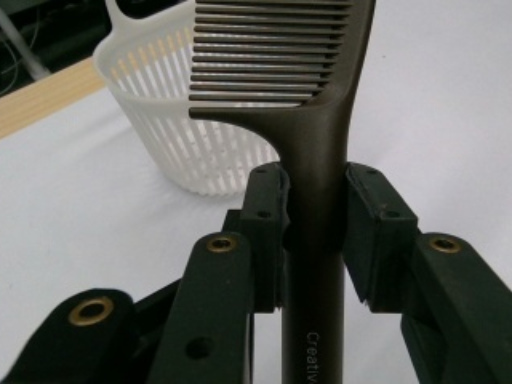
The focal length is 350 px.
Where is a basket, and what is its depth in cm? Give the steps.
Location: (205, 152)
Edges: (137, 20), (231, 193)
Apparent span = √((231 − 137)² + (193 − 20)²) = 197 px
Actual span ≈ 12.0 cm
Depth = focal length × actual span ÷ apparent span = 350 × 12.0 ÷ 197 = 21.3 cm
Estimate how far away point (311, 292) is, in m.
0.090
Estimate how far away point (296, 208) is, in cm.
9.3
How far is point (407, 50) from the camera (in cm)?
34.5
